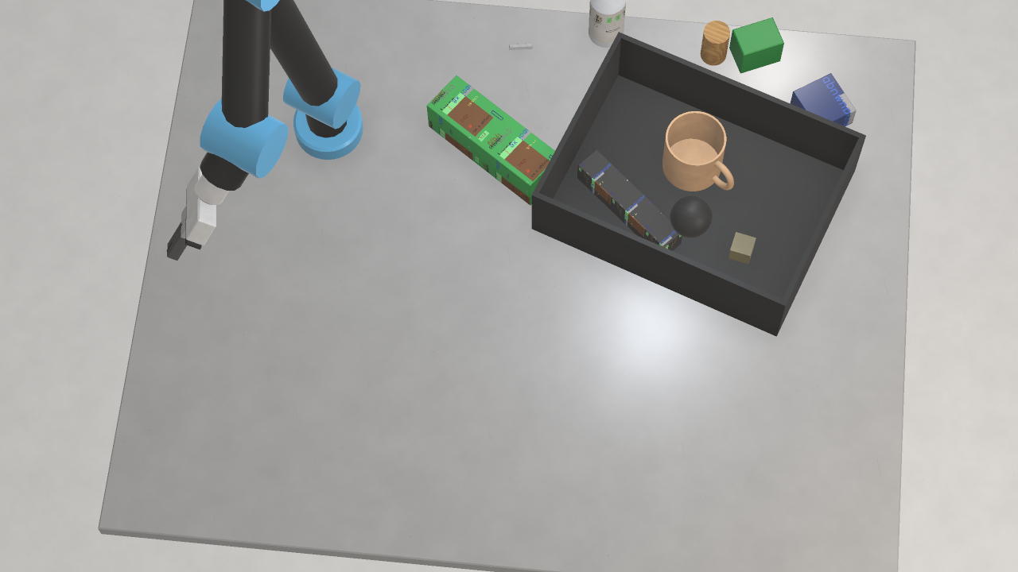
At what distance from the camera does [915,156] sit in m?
4.02

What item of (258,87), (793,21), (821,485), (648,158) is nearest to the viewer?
(258,87)

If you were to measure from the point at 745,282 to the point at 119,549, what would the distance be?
124.4cm

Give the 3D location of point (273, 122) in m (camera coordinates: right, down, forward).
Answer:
(-0.305, -0.211, 2.798)

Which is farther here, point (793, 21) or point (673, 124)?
point (793, 21)

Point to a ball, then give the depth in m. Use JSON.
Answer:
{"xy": [691, 216], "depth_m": 3.143}

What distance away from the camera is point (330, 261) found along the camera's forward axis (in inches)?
127.36

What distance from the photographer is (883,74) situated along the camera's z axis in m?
3.35

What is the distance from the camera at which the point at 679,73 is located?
325.3cm

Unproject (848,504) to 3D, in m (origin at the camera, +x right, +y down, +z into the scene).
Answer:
(0.483, 0.311, 3.082)

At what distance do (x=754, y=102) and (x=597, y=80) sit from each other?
0.24m

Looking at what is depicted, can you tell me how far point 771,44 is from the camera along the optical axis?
3300mm

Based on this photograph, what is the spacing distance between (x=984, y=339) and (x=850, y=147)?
2.662ft

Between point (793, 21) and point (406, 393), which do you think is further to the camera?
point (793, 21)

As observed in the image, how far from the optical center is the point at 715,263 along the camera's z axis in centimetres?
322.4

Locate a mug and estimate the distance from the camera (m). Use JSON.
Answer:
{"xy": [695, 152], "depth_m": 3.291}

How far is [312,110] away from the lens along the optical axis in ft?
10.44

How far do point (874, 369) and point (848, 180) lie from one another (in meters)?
0.29

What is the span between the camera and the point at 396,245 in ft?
10.64
